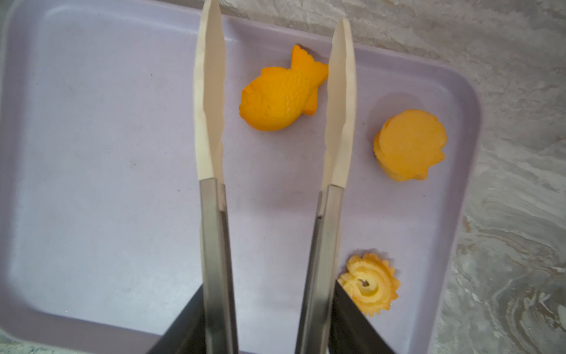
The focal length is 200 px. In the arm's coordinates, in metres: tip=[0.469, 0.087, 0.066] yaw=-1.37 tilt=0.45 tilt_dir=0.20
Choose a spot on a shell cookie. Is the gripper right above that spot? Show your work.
Shell cookie: at (410, 144)
Spot straight below the gripper: (279, 249)
Error right in the picture ≈ 0.081 m
Error up in the picture ≈ 0.069 m
Picture right, in the arm's axes = (cos(yaw), sin(yaw)) = (cos(-1.37), sin(-1.37)) = (0.199, -0.980)
Picture up, in the arm's axes = (-sin(yaw), cos(yaw)) = (0.980, 0.199)
Move = error right × picture right + error up × picture up = 0.081 × (0.199, -0.980) + 0.069 × (0.980, 0.199) = (0.084, -0.066) m
Goal = tip + move = (0.469, 0.087) + (0.084, -0.066) = (0.553, 0.021) m
Distance to move = √(0.084² + (-0.066)²) = 0.107 m
Lined up (within 0.02 m)? 0.107 ≥ 0.02, so no
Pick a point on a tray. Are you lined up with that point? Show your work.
Tray: at (92, 153)
Spot straight below the gripper: (279, 249)
Error right in the picture ≈ -0.131 m
Error up in the picture ≈ 0.062 m
Picture right, in the arm's axes = (cos(yaw), sin(yaw)) = (cos(-1.37), sin(-1.37)) = (0.199, -0.980)
Picture up, in the arm's axes = (-sin(yaw), cos(yaw)) = (0.980, 0.199)
Move = error right × picture right + error up × picture up = -0.131 × (0.199, -0.980) + 0.062 × (0.980, 0.199) = (0.035, 0.141) m
Goal = tip + move = (0.469, 0.087) + (0.035, 0.141) = (0.504, 0.228) m
Distance to move = √(0.035² + 0.141²) = 0.145 m
Lined up (within 0.02 m)? 0.145 ≥ 0.02, so no
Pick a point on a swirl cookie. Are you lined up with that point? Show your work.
Swirl cookie: at (370, 286)
Spot straight below the gripper: (279, 249)
Error right in the picture ≈ 0.066 m
Error up in the picture ≈ -0.024 m
Picture right, in the arm's axes = (cos(yaw), sin(yaw)) = (cos(-1.37), sin(-1.37)) = (0.199, -0.980)
Picture up, in the arm's axes = (-sin(yaw), cos(yaw)) = (0.980, 0.199)
Move = error right × picture right + error up × picture up = 0.066 × (0.199, -0.980) + (-0.024) × (0.980, 0.199) = (-0.010, -0.069) m
Goal = tip + move = (0.469, 0.087) + (-0.010, -0.069) = (0.459, 0.018) m
Distance to move = √((-0.010)² + (-0.069)²) = 0.070 m
Lined up (within 0.02 m)? 0.070 ≥ 0.02, so no
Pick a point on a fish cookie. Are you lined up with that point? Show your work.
Fish cookie: at (280, 97)
Spot straight below the gripper: (279, 249)
Error right in the picture ≈ 0.000 m
Error up in the picture ≈ 0.093 m
Picture right, in the arm's axes = (cos(yaw), sin(yaw)) = (cos(-1.37), sin(-1.37)) = (0.199, -0.980)
Picture up, in the arm's axes = (-sin(yaw), cos(yaw)) = (0.980, 0.199)
Move = error right × picture right + error up × picture up = 0.000 × (0.199, -0.980) + 0.093 × (0.980, 0.199) = (0.091, 0.019) m
Goal = tip + move = (0.469, 0.087) + (0.091, 0.019) = (0.560, 0.106) m
Distance to move = √(0.091² + 0.019²) = 0.093 m
Lined up (within 0.02 m)? 0.093 ≥ 0.02, so no
